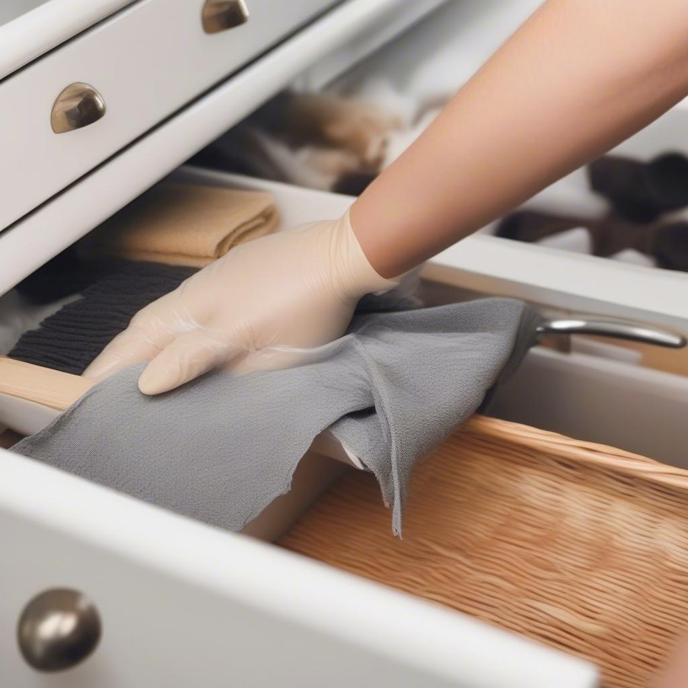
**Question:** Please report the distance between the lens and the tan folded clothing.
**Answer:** 837 millimeters

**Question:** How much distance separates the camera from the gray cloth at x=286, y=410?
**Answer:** 664 millimeters

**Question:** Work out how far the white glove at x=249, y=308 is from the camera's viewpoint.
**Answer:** 743 millimeters

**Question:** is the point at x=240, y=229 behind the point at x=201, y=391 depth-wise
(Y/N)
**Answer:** Y

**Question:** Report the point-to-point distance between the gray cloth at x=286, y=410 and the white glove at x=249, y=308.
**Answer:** 101 millimeters

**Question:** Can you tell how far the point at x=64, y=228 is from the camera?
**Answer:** 758 millimeters

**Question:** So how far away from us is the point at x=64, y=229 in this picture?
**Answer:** 758 millimeters

